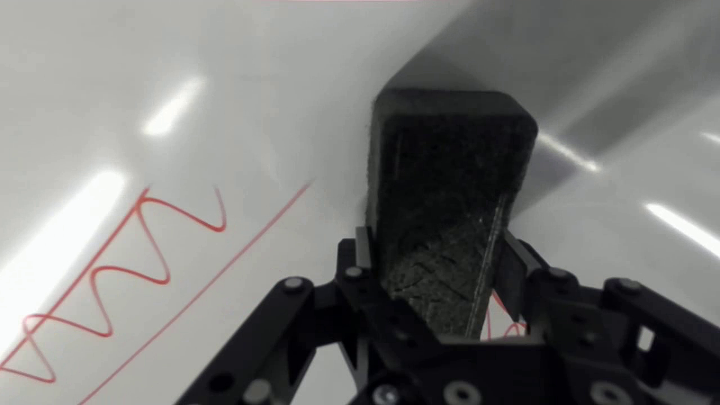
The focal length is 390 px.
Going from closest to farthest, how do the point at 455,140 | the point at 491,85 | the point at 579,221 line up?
1. the point at 455,140
2. the point at 491,85
3. the point at 579,221

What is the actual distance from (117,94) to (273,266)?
96mm

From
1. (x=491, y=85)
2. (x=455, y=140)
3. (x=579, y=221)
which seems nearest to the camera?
(x=455, y=140)

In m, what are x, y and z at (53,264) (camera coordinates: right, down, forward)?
(-0.133, 0.027, 0.170)

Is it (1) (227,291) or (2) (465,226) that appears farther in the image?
(1) (227,291)

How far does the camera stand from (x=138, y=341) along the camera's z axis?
197 millimetres

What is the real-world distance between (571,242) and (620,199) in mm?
29

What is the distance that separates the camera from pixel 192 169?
0.16 meters

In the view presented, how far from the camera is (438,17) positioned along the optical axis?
13.9 centimetres

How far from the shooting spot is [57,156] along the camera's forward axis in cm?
14.7

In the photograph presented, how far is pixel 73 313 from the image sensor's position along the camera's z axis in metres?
0.18

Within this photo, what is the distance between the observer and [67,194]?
0.508 ft

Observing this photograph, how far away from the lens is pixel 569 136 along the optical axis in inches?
6.54

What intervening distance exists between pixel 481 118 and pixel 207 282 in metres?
0.14

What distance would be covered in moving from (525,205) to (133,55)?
17.2 centimetres

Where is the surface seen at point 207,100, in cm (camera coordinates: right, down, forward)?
(-5.6, -3.9, 14.7)

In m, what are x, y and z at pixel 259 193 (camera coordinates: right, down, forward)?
(-0.041, -0.004, 0.168)

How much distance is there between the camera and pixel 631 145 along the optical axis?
6.62 inches

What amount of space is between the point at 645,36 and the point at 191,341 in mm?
244

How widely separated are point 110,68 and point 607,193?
213 mm

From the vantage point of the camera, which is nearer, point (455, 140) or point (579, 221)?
point (455, 140)

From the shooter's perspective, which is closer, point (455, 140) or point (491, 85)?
point (455, 140)

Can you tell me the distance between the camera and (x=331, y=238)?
182mm
